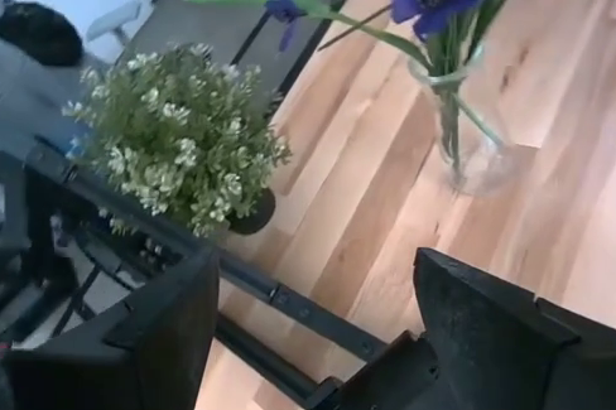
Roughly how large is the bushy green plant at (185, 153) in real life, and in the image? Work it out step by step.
True size ≈ 15.4 cm
Edges: (153, 54), (211, 233)
Apparent size = √((211 − 153)² + (233 − 54)²) = 188 px
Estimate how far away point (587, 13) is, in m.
0.374
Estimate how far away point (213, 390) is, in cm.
38.2
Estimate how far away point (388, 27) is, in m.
0.512
